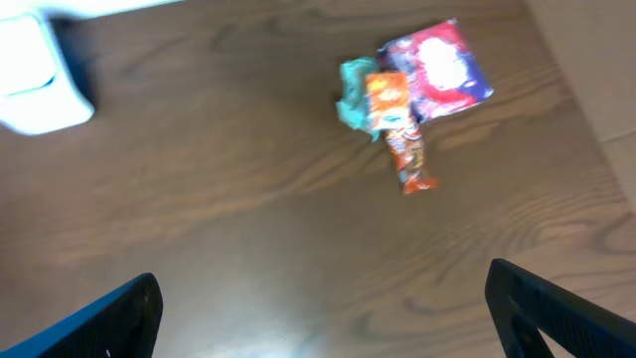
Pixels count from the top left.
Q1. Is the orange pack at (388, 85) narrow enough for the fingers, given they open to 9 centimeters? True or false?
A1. True

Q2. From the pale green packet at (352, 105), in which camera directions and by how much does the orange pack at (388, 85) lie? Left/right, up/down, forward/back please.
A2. Right: 4.5 centimeters, then up: 2.2 centimeters, then back: 2.9 centimeters

